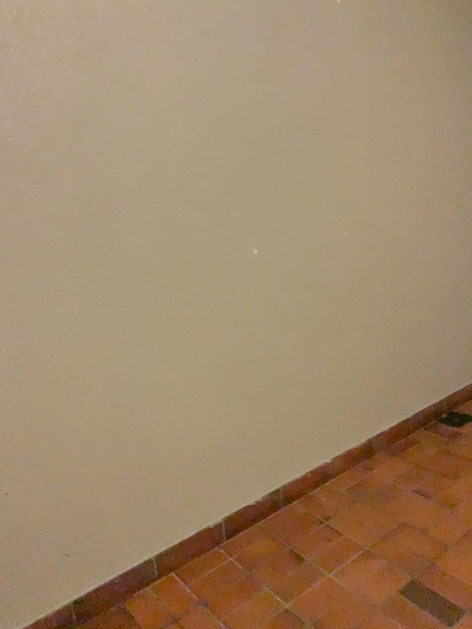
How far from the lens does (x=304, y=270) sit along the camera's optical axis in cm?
210

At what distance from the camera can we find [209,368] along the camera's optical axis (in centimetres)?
189

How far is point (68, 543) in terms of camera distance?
1.64 metres

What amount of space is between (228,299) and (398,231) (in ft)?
3.26

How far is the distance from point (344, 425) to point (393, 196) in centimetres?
107

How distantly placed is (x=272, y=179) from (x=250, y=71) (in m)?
0.38

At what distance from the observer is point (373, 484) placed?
2.30 meters

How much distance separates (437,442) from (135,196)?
75.2 inches

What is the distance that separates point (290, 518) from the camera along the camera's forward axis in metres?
2.12

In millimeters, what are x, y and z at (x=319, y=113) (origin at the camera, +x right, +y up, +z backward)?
(328, 754, -2023)

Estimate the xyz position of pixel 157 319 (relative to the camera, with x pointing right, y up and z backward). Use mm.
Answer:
(-256, -39, -1721)

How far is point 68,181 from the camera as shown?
4.82ft

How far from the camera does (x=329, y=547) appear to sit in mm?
1937

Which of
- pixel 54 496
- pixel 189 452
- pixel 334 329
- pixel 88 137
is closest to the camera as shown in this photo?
pixel 88 137

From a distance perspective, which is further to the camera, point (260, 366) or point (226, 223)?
point (260, 366)

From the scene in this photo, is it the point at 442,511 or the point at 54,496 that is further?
the point at 442,511

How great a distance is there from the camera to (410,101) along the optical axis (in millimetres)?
2348

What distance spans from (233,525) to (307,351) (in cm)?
75

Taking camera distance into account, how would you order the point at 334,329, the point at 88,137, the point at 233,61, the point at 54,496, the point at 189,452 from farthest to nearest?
the point at 334,329
the point at 189,452
the point at 233,61
the point at 54,496
the point at 88,137

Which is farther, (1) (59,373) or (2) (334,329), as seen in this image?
(2) (334,329)

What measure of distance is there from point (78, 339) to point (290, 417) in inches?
39.3

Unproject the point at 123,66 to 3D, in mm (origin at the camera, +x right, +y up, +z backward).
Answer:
(-327, 704, -1523)

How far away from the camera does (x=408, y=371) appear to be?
2.65 meters
